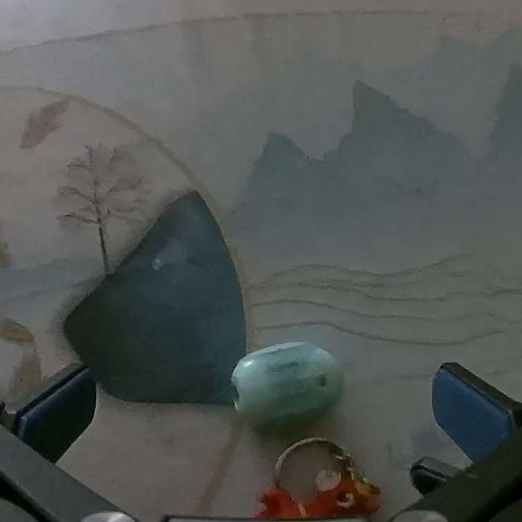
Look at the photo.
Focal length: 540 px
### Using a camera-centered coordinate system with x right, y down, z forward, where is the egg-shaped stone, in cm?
(0.7, 4.7, 17.5)

